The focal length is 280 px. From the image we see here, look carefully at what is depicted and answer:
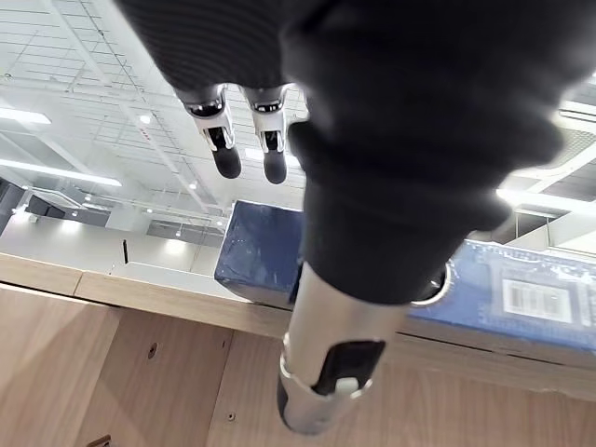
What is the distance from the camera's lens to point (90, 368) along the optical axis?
0.479 feet

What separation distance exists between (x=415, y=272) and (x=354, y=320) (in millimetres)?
17

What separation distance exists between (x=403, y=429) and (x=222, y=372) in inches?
9.65

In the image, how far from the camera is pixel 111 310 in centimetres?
16.0

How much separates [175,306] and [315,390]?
0.122 m

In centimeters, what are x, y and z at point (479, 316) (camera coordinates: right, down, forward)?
(6.4, 3.1, 10.5)

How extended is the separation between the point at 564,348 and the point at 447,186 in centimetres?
11.1

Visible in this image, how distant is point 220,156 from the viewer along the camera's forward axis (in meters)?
0.153

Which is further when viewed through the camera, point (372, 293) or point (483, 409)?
point (483, 409)

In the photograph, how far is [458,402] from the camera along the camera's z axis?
36.8 centimetres

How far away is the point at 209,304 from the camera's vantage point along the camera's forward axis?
0.549ft

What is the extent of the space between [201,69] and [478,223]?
0.064 metres

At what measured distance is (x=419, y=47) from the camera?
3.7 cm

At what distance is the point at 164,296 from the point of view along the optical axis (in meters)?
0.169

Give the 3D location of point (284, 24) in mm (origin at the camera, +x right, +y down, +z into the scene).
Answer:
(-4, -35, 49)

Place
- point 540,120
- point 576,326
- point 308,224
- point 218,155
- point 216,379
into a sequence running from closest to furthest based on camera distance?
point 540,120 < point 308,224 < point 576,326 < point 218,155 < point 216,379

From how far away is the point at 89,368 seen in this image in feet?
0.479

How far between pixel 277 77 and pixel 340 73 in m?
0.029

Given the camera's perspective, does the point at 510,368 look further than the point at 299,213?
Yes

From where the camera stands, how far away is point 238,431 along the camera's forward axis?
370 mm

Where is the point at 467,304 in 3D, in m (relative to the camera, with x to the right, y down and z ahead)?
(0.060, 0.027, 0.106)

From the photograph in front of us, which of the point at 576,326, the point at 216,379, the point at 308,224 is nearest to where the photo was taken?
the point at 308,224

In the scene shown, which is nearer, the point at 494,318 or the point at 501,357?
the point at 494,318
